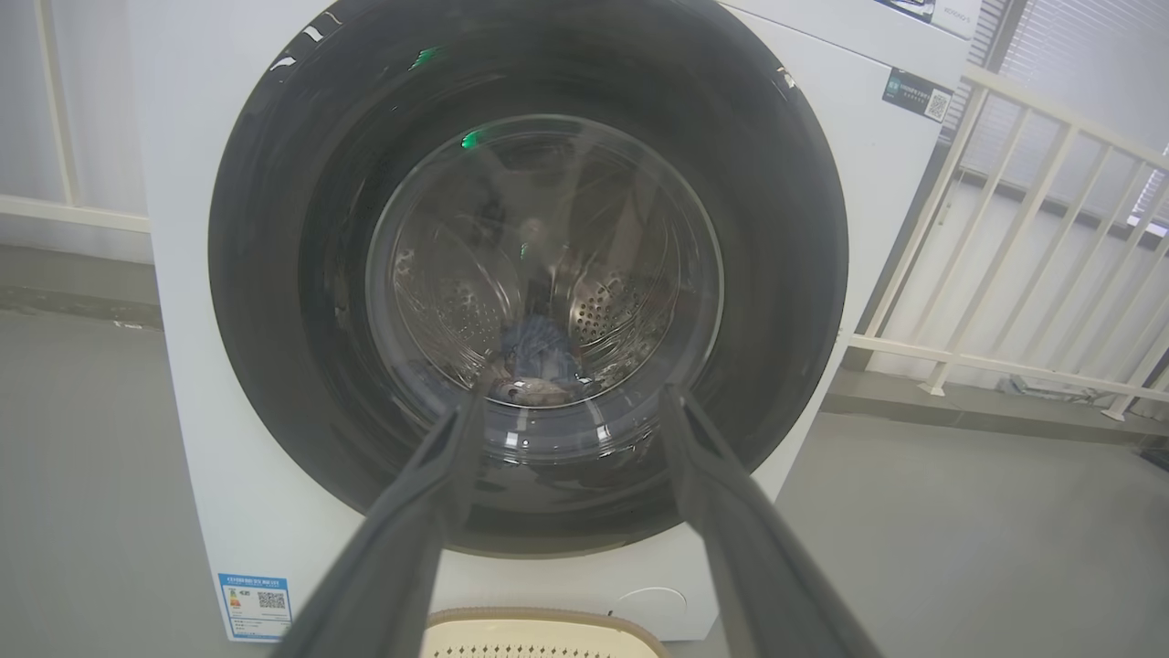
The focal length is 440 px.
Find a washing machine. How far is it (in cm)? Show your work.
Pixel: (558, 197)
Edge pixels: (164, 320), (857, 320)
Size in pixels = 857 - 164 = 693 px
Physical size ~ 59.0 cm
Depth = focal length * physical size / size in pixels = 440 * 59.0 / 693 = 37.5 cm
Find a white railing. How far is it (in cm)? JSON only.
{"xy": [955, 355], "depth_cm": 150.0}
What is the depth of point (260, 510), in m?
0.408
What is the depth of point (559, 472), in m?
0.419
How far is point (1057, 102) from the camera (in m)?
1.151
